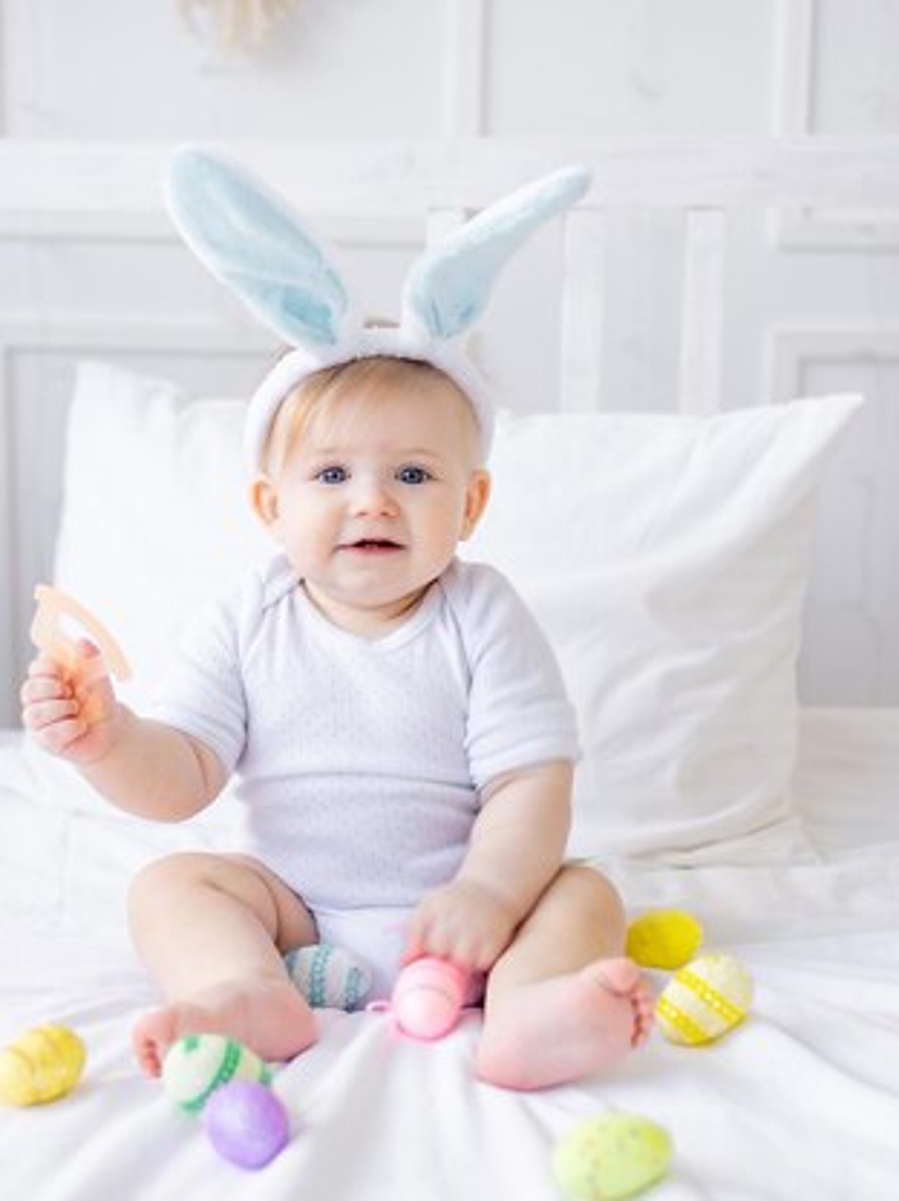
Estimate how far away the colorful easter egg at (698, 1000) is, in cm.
93.8
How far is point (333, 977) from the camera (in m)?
1.031
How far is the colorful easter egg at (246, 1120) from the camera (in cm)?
79.2
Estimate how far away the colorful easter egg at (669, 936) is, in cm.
110.1
